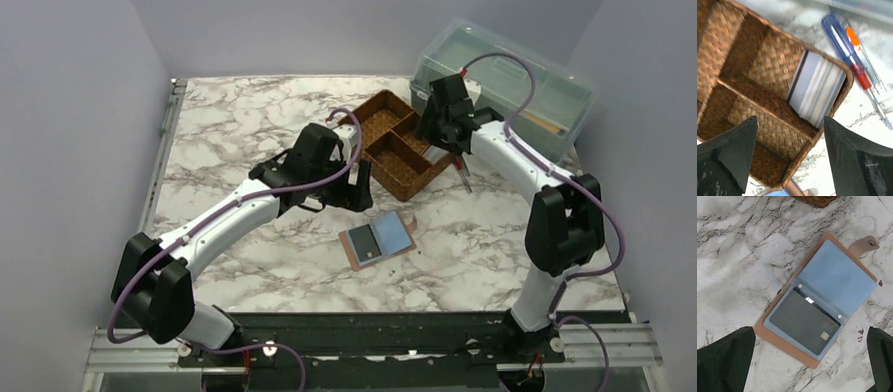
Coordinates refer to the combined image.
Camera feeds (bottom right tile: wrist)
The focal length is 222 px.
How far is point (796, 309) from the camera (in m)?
0.282
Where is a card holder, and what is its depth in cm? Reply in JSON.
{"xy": [823, 279], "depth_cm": 28.6}
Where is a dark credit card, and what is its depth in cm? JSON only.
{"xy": [807, 326], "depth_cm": 29.0}
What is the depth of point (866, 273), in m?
0.298
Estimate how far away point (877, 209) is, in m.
0.318
